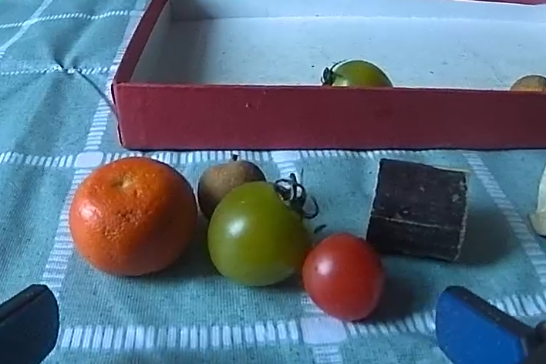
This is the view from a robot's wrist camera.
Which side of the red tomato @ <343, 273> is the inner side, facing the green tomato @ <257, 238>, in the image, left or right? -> left
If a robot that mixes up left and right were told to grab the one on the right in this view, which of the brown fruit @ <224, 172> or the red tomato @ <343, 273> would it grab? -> the brown fruit
